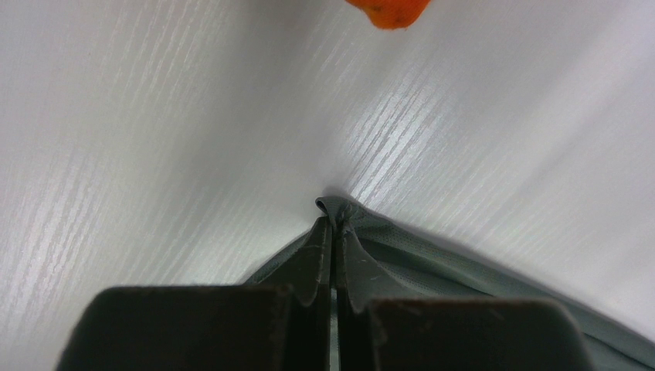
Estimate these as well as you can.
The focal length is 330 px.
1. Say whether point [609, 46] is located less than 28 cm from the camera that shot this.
yes
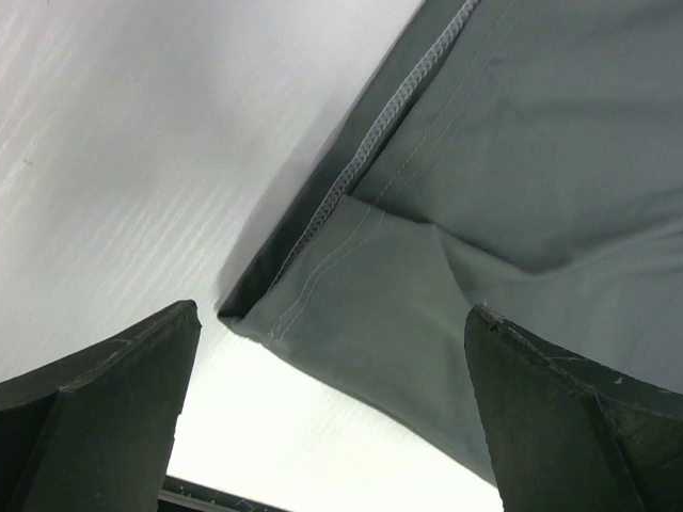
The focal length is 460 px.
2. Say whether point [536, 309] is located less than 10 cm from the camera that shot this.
no
